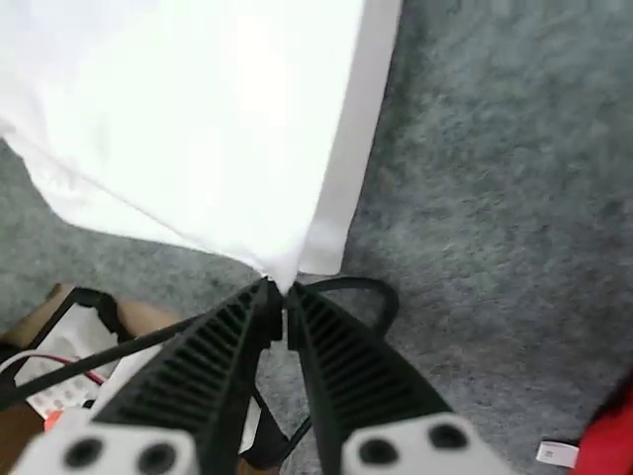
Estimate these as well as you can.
What's the z-distance of the spot at [226, 352] from the camera, in cm? Leave out the unit.
10
What is the direct line distance between the spot at [284, 368] and the spot at [27, 234], in cm? Leave out the unit.
11
Please verify whether the lens is less than 30 centimeters from the spot at [507, 350]. Write 1 for yes and 0 for no.
1
Is the spot at [528, 111] located more distant from the camera compared to the spot at [73, 198]? Write 1 for yes and 0 for no.
0
I want to know how far the spot at [507, 350] is from the spot at [528, 111]. Measure in cm. Leave out the unit.
9
Work out how far the spot at [27, 234] is from the camera's viewpoint. Measure in cm. Leave out the unit.
17
